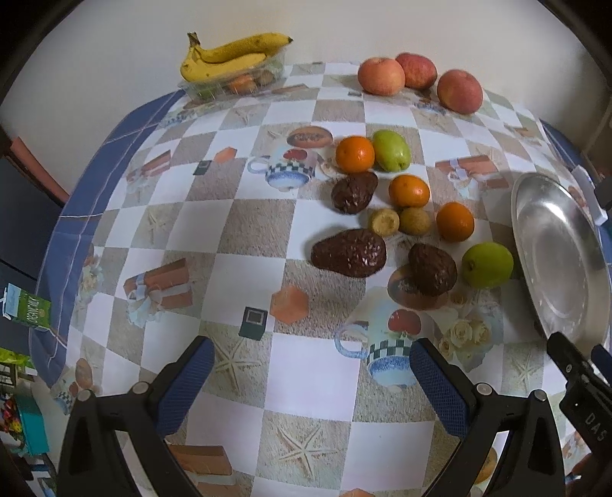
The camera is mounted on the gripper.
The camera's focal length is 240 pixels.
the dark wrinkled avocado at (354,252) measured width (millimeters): 33
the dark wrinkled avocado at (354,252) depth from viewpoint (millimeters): 162
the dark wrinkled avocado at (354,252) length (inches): 2.2
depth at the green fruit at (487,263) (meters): 0.143
